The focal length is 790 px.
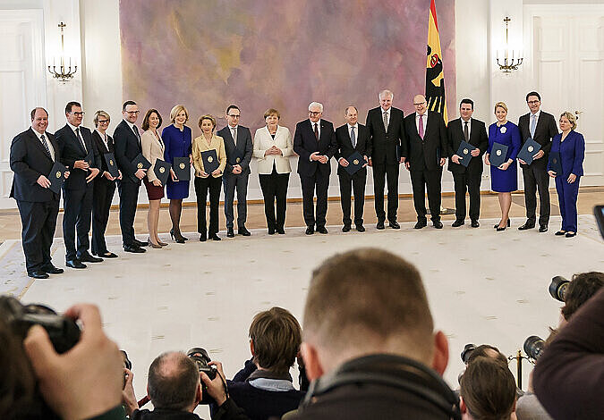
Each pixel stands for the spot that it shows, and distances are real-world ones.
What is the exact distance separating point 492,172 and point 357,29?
4.43 m

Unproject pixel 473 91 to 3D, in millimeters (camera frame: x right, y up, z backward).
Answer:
(2969, 2049, -13594)

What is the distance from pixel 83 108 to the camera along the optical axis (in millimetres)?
12727

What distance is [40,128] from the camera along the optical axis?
773 cm

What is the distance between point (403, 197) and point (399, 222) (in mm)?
2879

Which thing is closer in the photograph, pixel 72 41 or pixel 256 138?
pixel 256 138

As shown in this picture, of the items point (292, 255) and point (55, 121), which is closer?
point (292, 255)

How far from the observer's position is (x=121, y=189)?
9.02m

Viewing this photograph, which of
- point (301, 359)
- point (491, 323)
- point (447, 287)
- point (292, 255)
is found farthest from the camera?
point (292, 255)

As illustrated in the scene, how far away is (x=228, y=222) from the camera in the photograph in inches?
391

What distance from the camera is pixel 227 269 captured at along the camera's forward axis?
7973mm

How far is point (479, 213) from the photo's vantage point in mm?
10344

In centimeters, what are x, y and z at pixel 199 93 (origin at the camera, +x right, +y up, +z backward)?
(-170, 193, -1299)

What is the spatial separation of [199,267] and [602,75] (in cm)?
907

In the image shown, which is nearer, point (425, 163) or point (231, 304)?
point (231, 304)

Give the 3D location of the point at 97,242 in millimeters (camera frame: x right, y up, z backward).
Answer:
(-2263, -362, -8727)

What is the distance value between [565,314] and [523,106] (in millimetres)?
11036

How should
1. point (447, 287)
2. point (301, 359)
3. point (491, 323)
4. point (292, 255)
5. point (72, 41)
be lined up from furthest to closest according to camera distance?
point (72, 41) → point (292, 255) → point (447, 287) → point (491, 323) → point (301, 359)

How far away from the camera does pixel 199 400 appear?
279 centimetres

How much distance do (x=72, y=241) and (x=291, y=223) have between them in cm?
353

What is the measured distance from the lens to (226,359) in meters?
5.19

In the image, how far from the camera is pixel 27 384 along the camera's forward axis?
68 centimetres

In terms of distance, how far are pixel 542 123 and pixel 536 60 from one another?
4272 mm
